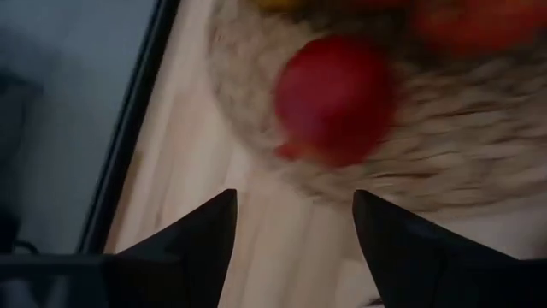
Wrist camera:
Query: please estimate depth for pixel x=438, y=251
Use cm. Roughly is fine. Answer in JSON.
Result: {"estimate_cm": 6}
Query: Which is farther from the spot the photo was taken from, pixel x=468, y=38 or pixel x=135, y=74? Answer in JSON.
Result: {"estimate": "pixel x=135, y=74"}
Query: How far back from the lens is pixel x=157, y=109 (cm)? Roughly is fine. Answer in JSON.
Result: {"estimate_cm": 32}
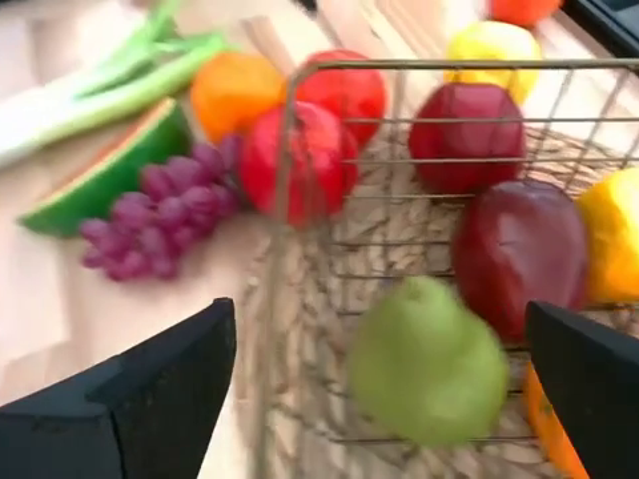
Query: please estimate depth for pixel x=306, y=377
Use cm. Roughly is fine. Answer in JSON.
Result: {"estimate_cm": 25}
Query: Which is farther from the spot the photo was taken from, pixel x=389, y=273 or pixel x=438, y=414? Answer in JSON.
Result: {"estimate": "pixel x=389, y=273"}
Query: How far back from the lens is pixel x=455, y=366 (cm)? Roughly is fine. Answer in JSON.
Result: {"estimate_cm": 18}
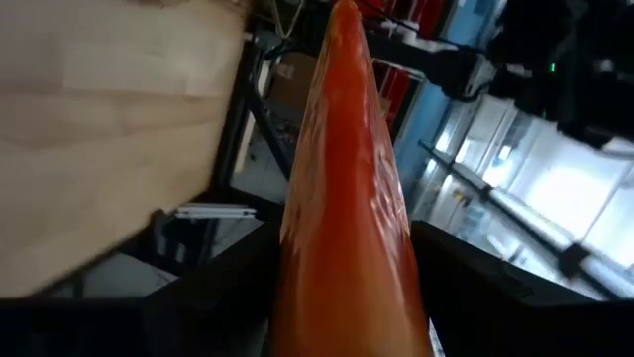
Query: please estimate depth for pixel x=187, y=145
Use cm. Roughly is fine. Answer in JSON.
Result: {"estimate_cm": 51}
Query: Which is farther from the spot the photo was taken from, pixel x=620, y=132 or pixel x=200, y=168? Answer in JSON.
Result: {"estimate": "pixel x=200, y=168"}
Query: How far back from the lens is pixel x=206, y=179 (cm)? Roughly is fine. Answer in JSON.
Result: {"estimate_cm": 65}
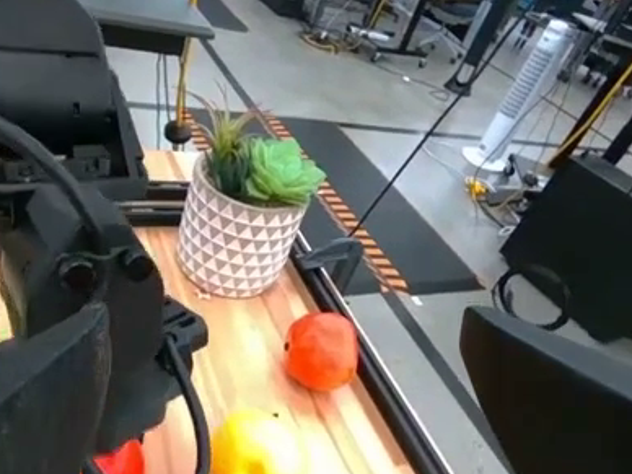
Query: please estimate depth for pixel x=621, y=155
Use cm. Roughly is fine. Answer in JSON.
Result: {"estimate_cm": 275}
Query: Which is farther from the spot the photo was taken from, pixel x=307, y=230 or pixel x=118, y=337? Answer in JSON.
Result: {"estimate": "pixel x=307, y=230"}
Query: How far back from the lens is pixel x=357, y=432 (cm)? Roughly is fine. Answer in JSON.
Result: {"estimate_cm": 51}
